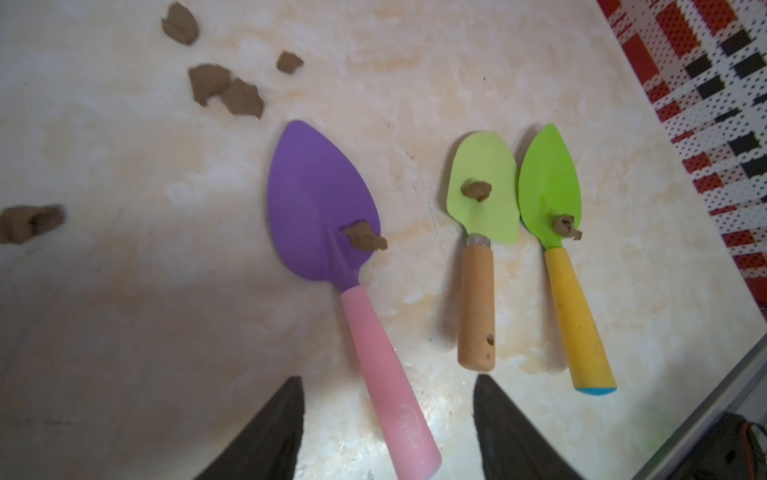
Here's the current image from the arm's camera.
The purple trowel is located 13.0 centimeters from the end effector's fingertips.
